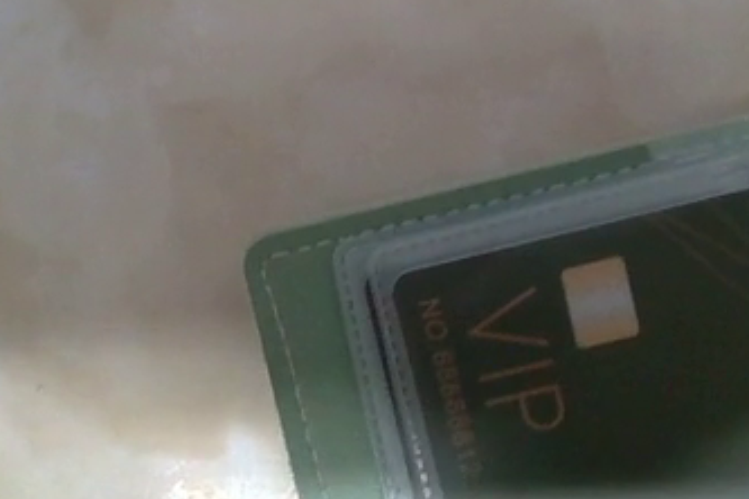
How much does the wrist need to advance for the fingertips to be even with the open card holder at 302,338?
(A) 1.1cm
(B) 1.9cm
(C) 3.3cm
C
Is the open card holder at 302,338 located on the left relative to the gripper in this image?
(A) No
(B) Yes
B
